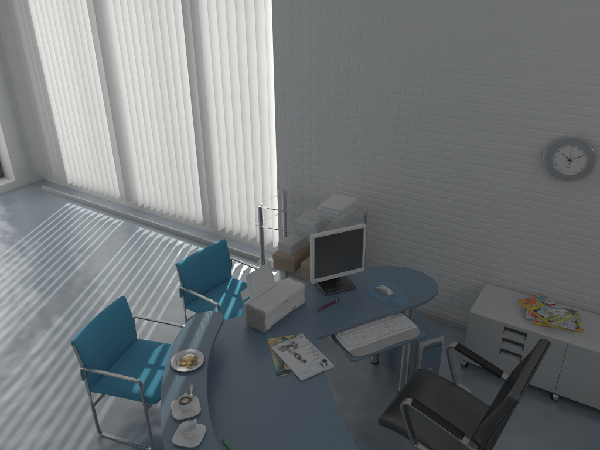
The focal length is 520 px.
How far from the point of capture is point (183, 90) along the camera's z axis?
16.1ft

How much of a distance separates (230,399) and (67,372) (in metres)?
1.86

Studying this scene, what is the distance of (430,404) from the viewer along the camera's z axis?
9.29ft

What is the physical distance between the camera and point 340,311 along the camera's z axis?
3.08 metres

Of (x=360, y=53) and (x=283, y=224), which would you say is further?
(x=283, y=224)

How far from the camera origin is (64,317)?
14.2 feet

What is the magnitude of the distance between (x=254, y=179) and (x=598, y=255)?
9.36 feet

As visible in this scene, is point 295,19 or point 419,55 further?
point 295,19

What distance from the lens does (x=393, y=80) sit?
12.2 feet

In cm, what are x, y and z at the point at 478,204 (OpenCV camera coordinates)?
(127, -14, 371)

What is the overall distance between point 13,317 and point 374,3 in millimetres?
3775

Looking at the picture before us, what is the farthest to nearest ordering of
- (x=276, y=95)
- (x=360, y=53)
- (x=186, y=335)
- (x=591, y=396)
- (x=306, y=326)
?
(x=276, y=95) > (x=360, y=53) > (x=591, y=396) > (x=306, y=326) > (x=186, y=335)

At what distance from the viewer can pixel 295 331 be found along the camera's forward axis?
291 cm

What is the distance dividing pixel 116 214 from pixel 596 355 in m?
5.06

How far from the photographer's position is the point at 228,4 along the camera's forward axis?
14.1 feet

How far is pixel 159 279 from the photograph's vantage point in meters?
4.85

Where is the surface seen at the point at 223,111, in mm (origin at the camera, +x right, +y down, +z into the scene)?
(-716, -1067, 4864)

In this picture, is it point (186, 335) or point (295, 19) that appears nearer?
point (186, 335)

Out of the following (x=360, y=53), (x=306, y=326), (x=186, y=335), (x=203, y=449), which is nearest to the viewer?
(x=203, y=449)

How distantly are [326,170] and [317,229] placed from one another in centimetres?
53

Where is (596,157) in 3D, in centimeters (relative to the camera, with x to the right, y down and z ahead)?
(182, -41, 319)

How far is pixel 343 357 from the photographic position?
3850mm

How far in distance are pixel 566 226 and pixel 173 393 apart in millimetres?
2688
